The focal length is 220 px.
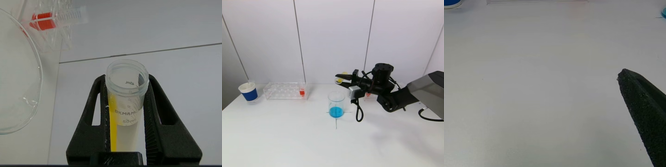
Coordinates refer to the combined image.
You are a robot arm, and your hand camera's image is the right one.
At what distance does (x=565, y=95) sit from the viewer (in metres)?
0.296

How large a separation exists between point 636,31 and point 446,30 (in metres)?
0.354

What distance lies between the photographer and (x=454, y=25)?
1.375 feet

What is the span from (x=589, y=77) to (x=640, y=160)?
0.417 feet

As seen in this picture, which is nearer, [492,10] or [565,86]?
[565,86]

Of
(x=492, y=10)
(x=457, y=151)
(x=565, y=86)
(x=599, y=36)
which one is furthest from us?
(x=492, y=10)

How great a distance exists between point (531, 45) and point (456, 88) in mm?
147

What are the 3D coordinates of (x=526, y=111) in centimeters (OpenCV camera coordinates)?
(-3.5, 3.5, 27.1)

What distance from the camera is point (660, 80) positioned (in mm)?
332

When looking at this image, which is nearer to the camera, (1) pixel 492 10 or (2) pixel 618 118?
(2) pixel 618 118

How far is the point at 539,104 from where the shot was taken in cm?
28.1

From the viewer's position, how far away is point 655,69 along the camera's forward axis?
34.9cm

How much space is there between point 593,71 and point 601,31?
0.393 feet

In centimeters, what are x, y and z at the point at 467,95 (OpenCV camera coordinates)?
(-11.6, 1.7, 28.1)

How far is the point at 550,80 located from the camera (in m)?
0.316

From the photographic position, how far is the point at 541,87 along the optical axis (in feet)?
0.998

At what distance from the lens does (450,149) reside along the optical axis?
0.730 ft
